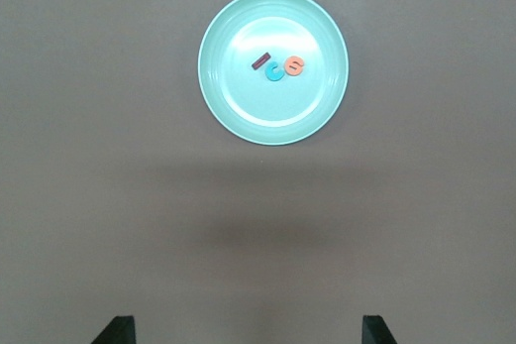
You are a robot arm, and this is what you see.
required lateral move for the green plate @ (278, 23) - right
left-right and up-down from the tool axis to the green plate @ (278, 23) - right 2 cm, up 24 cm
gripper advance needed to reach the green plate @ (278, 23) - 36 cm
